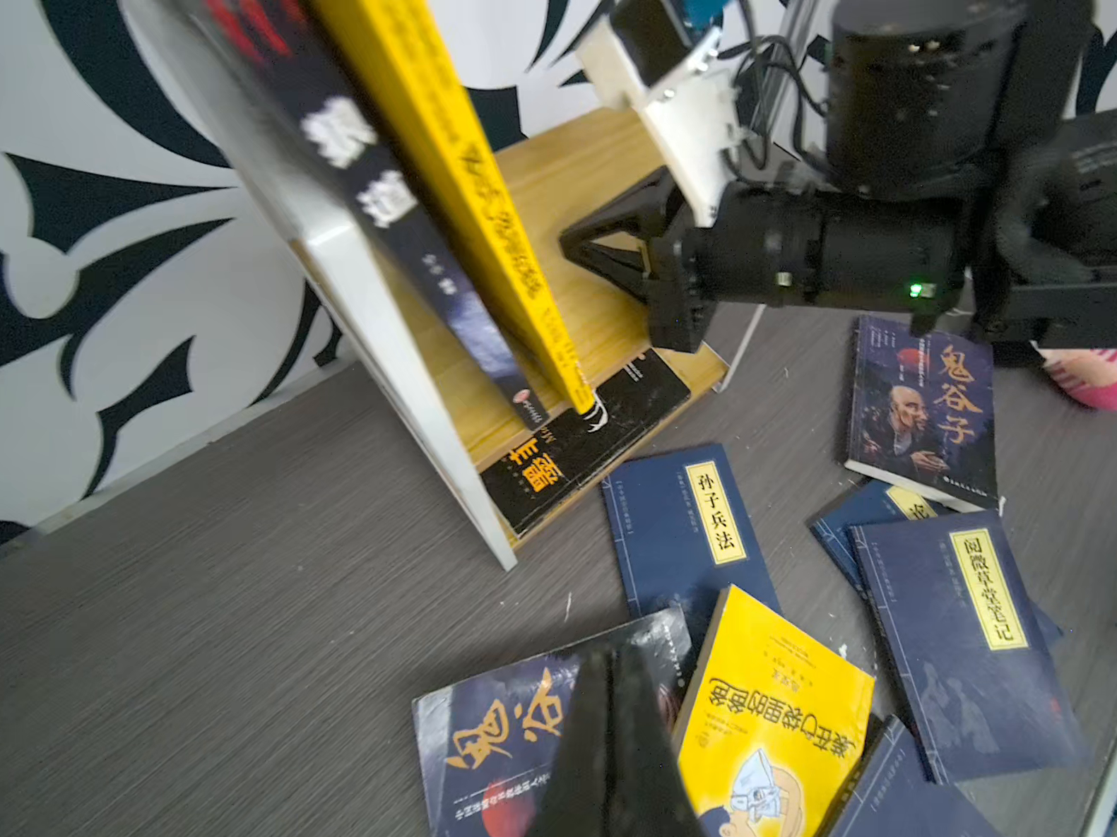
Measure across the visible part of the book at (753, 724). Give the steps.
Real size ≈ 14.7 cm
Endpoints: (684, 701), (858, 759)
Size in the image = sqrt((858 - 684)^2 + (759 - 701)^2) = 183 px
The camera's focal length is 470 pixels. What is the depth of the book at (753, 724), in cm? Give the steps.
Depth = focal length * real size / size in the image = 470 * 14.7 / 183 = 37.8 cm
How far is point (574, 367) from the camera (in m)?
0.216
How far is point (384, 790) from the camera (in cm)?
34.6
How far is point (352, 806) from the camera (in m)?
0.340
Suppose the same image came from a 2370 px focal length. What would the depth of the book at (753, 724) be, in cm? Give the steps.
Depth = focal length * real size / size in the image = 2370 * 14.7 / 183 = 190.4 cm
